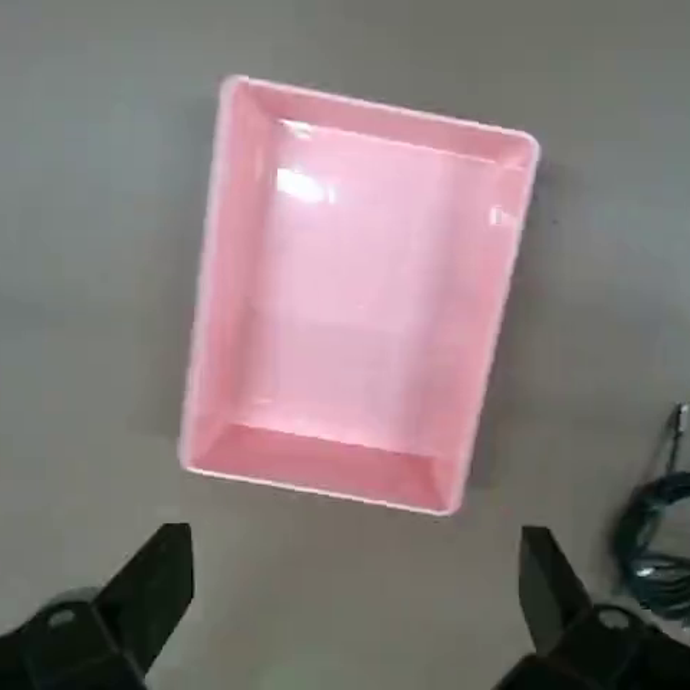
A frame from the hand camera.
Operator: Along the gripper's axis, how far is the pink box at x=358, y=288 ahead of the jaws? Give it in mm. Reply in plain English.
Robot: Ignoring sideways offset, the pink box at x=358, y=288 is ahead of the fingertips along the approach axis by 386 millimetres.
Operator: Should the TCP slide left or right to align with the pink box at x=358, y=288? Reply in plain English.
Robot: With the gripper as reference, the pink box at x=358, y=288 sits to the left.
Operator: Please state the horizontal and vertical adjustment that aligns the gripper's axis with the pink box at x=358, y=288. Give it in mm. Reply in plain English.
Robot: Aligning the claw with the pink box at x=358, y=288 in gripper coordinates takes 27 millimetres left and 64 millimetres up.
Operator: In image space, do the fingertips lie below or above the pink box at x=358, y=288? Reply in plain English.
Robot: The fingertips appear below the pink box at x=358, y=288 in the image.
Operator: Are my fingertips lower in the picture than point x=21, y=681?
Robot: No.
